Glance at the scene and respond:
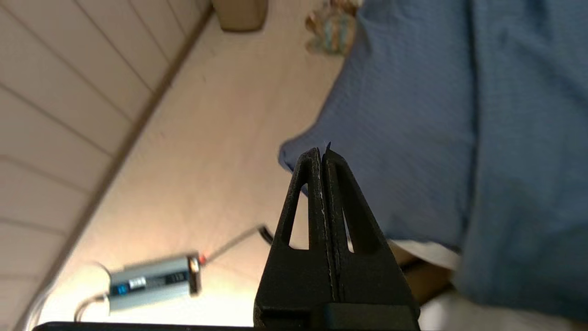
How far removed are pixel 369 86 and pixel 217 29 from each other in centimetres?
103.5

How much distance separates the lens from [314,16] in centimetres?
112.6

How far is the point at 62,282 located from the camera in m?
0.912

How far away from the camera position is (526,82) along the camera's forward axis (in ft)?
0.940

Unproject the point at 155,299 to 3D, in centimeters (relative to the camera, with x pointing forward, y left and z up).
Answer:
(86.3, 40.7, -38.0)

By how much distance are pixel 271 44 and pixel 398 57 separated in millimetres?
899

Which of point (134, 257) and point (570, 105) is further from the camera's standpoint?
point (134, 257)

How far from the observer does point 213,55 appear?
3.687 feet

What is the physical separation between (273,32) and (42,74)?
2.430ft

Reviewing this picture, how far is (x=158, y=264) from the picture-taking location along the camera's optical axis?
898 millimetres

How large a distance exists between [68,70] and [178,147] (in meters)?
0.368

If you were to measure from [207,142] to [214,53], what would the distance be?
14.46 inches

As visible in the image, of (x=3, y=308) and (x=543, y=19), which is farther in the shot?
(x=3, y=308)

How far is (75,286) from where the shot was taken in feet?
2.974

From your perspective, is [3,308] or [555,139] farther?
[3,308]

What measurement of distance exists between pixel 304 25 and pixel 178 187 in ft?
2.494

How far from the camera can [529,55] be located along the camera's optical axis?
294 mm

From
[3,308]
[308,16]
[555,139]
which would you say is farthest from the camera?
[308,16]

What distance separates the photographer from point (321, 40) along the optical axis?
110.8 centimetres

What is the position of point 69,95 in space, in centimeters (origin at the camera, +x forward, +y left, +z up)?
(78.8, 60.5, 19.8)

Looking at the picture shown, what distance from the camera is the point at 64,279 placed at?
3.002 feet

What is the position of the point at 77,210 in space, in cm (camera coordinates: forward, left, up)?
(95.0, 70.2, -13.2)

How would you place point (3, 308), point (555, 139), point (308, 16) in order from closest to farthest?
point (555, 139)
point (3, 308)
point (308, 16)
